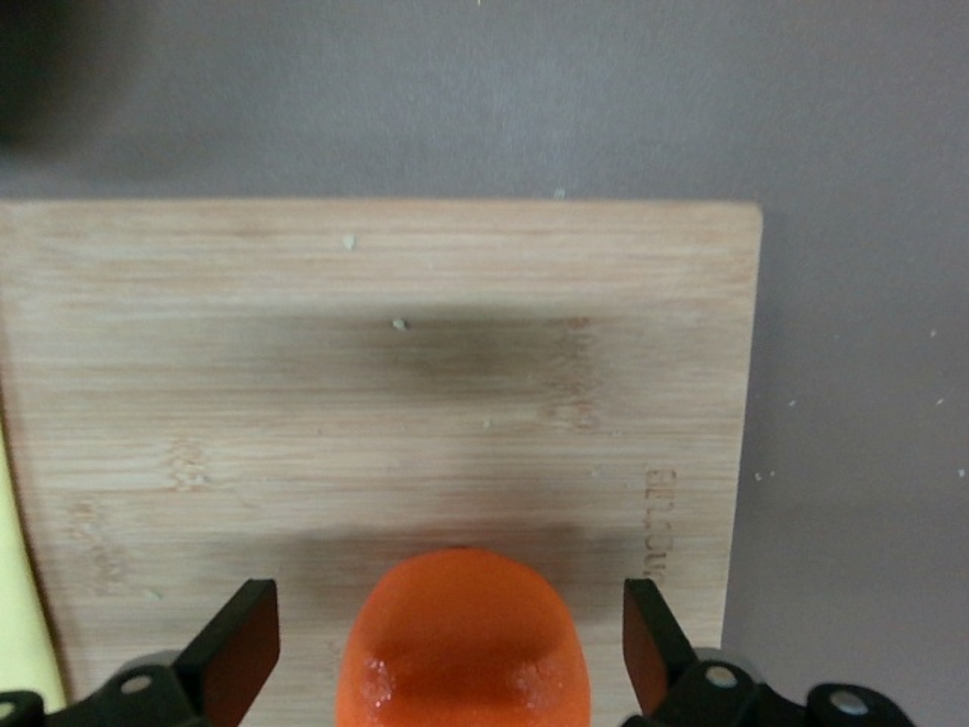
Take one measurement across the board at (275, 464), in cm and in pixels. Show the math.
Real size ≈ 23.1 cm
Edge pixels: (14, 464), (738, 464)
Size in the image = 738 - 14 = 724 px
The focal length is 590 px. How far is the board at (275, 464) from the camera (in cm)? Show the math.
Distance = focal length · real size / size in the image = 590 · 23.1 / 724 = 18.8 cm
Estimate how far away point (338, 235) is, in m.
0.17
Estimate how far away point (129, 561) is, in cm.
19.2
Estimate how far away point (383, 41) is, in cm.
17.5
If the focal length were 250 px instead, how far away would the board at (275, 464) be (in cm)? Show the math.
Distance = focal length · real size / size in the image = 250 · 23.1 / 724 = 8.0 cm
